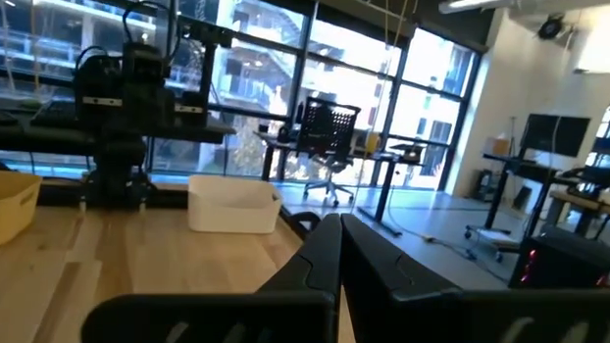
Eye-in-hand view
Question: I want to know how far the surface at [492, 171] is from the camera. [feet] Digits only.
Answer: 17

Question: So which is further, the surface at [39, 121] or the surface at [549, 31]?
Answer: surface at [549, 31]

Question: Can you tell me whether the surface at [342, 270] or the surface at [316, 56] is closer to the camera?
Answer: surface at [342, 270]

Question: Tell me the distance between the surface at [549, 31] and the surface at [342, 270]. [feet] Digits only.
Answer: 20

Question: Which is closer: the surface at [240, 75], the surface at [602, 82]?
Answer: surface at [240, 75]

